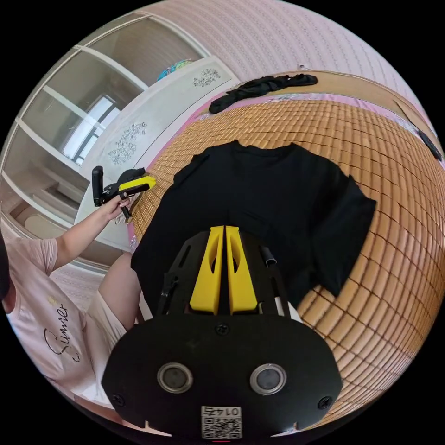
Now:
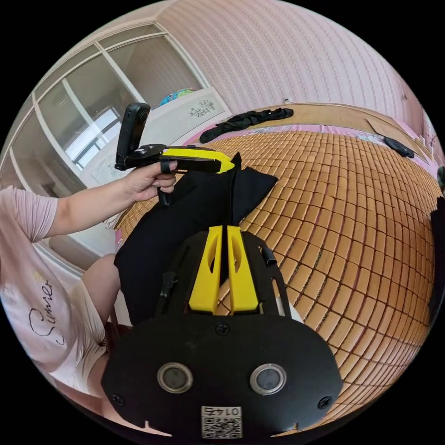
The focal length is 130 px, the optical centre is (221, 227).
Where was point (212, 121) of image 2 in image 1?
[219, 90]
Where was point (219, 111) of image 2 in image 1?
[225, 79]
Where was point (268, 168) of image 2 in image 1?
[319, 146]
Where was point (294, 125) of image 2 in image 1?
[325, 94]
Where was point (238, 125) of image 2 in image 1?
[254, 91]
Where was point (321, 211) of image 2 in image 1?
[391, 221]
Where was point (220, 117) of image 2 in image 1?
[228, 85]
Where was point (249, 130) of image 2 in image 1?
[270, 97]
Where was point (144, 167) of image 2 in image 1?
moved
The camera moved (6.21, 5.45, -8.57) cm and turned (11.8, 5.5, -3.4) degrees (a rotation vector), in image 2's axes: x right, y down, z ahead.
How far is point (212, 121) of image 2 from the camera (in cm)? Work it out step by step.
Match in image 1: (219, 90)
Lens distortion: too large to triangulate
Depth: about 126.5 cm
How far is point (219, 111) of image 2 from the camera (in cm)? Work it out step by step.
Match in image 1: (225, 79)
Lens distortion: too large to triangulate
Depth: about 126.4 cm
